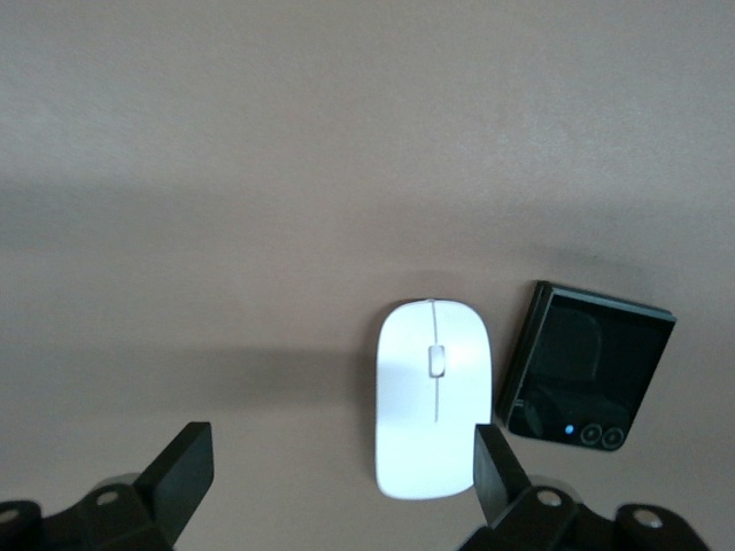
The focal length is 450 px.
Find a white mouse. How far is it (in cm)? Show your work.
Position in the image: (434, 364)
Opposite edges: (377, 398), (491, 400)
Size in the image = sqrt((491 - 377)^2 + (400 - 398)^2) = 114 px
Actual size: about 5.5 cm
Depth = focal length * actual size / size in the image = 450 * 5.5 / 114 = 21.7 cm
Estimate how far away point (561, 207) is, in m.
0.22
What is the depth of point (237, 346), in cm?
22.0
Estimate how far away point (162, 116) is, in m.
0.19
